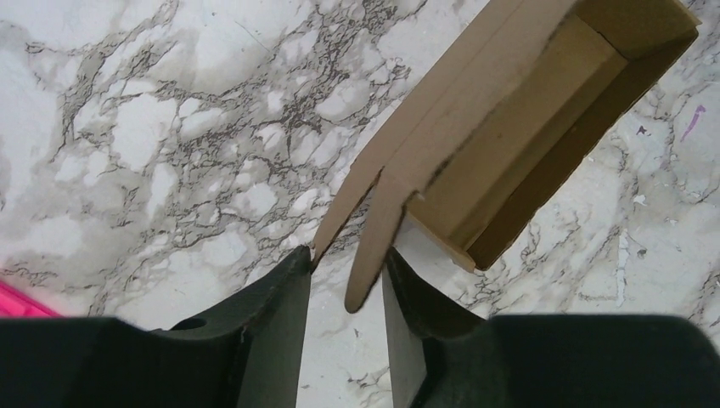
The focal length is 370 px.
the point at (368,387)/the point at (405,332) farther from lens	the point at (368,387)
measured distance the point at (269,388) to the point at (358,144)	19.3 centimetres
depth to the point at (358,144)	25.4 centimetres
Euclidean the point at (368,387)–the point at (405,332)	21.4 centimetres
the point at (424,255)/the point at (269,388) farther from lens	the point at (424,255)
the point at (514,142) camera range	24.1 centimetres
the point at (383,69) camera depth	25.0 centimetres
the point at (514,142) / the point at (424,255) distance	9.7 centimetres
